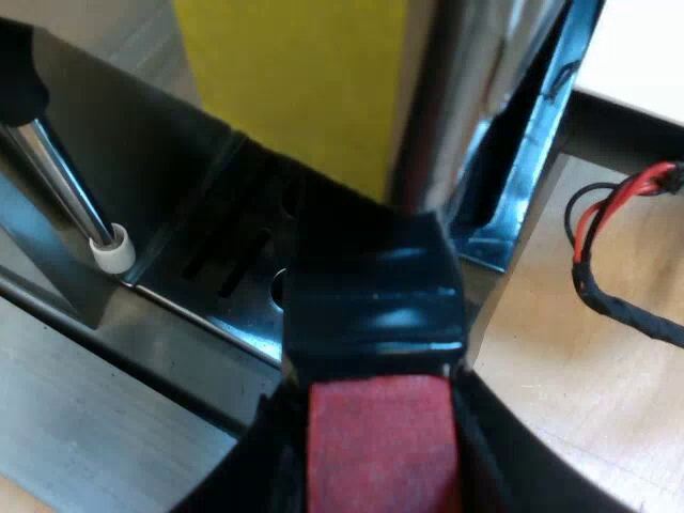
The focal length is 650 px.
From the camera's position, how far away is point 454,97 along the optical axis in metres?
0.061

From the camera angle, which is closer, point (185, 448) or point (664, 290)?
point (185, 448)

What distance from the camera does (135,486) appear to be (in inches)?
8.93

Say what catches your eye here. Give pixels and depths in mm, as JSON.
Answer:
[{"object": "dark handle", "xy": [374, 309], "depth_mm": 88}, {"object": "slotted drip tray", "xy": [175, 286], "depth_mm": 253}, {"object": "single steam wand", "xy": [65, 175], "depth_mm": 177}]

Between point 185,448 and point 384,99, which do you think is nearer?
point 384,99

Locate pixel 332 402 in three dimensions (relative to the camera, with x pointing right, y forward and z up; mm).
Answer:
(-2, 87, -17)

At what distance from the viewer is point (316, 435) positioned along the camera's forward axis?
85mm

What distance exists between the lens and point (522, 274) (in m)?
0.328

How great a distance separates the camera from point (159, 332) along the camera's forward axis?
0.248m

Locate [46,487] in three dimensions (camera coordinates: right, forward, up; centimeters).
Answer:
(-10.5, 22.5, -7.4)

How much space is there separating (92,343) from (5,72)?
0.434 ft

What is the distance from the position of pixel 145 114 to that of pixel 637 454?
0.817ft

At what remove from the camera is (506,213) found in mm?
134

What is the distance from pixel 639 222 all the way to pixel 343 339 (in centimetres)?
30.2

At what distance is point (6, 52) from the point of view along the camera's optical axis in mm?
138

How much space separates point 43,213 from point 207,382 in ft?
0.278

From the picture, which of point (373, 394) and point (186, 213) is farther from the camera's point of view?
point (186, 213)

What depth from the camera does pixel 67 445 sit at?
0.232 m
